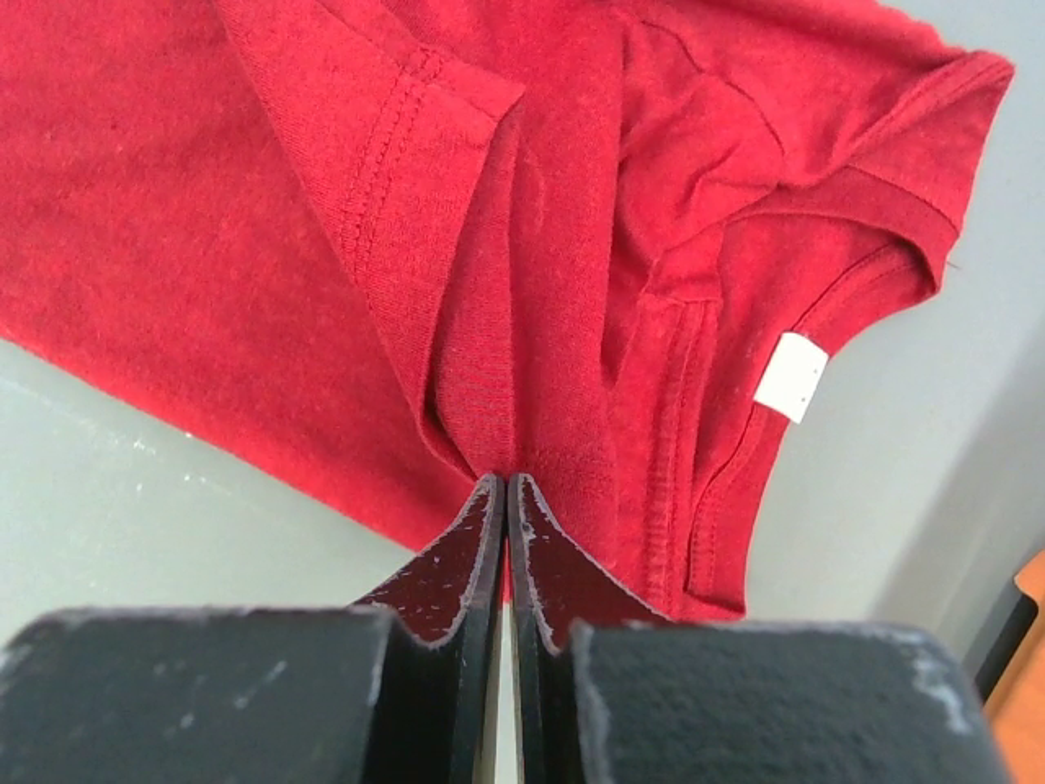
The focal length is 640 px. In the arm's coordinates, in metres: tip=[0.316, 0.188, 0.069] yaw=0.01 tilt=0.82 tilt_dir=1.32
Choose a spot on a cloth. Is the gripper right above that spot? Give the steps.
Cloth: pixel (492, 196)
Going straight down, the gripper lands at: (488, 469)
Offset right in the image ≈ 0.002 m
Offset up in the image ≈ 0.071 m
Image right, in the arm's axes = (cos(yaw), sin(yaw)) = (cos(0.01), sin(0.01)) = (1.000, 0.010)
Image up, in the arm's axes = (-sin(yaw), cos(yaw)) = (-0.010, 1.000)
Move = offset right * image right + offset up * image up = 0.002 * (1.000, 0.010) + 0.071 * (-0.010, 1.000) = (0.001, 0.071) m
New position = tip + move = (0.316, 0.188) + (0.001, 0.071) = (0.317, 0.259) m
Length of the move = sqrt(0.001^2 + 0.071^2) = 0.071 m
Lined up (within 0.02 m)? 0.071 >= 0.02, so no
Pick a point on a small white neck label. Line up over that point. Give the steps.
Small white neck label: pixel (792, 376)
Going straight down, the gripper lands at: (488, 469)
Offset right in the image ≈ 0.111 m
Offset up in the image ≈ 0.023 m
Image right, in the arm's axes = (cos(yaw), sin(yaw)) = (cos(0.01), sin(0.01)) = (1.000, 0.010)
Image up, in the arm's axes = (-sin(yaw), cos(yaw)) = (-0.010, 1.000)
Move = offset right * image right + offset up * image up = 0.111 * (1.000, 0.010) + 0.023 * (-0.010, 1.000) = (0.111, 0.024) m
New position = tip + move = (0.316, 0.188) + (0.111, 0.024) = (0.427, 0.212) m
Length of the move = sqrt(0.111^2 + 0.024^2) = 0.114 m
Lined up already (within 0.02 m)? 0.114 >= 0.02, so no
